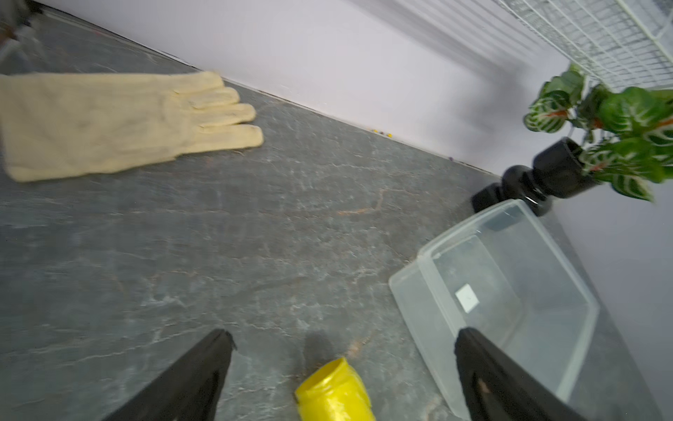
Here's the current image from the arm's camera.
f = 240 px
Distance between the yellow roll at 333,392 and the spot at pixel 103,374 please
Answer in cm. Answer: 18.6 cm.
Which sits in front relative to the camera, the cream glove at 109,124 or the yellow roll at 333,392? Answer: The yellow roll.
In terms of distance to the camera, which is greater: the spot at pixel 306,301 or the spot at pixel 103,374? Answer: The spot at pixel 306,301.
In terms of distance to the camera, which is greater: the spot at pixel 231,376 or the spot at pixel 70,40? Answer: The spot at pixel 70,40.
The spot at pixel 375,211 — depth (cm)? Answer: 39.1 cm.
The spot at pixel 579,17 is how far from the camera (cm)? Answer: 22.9 cm.
Depth estimate for the spot at pixel 381,149, please. Answer in cm. Answer: 47.5 cm.
dist the cream glove at 109,124 to the spot at pixel 70,40 (cm)? Answer: 14.5 cm.
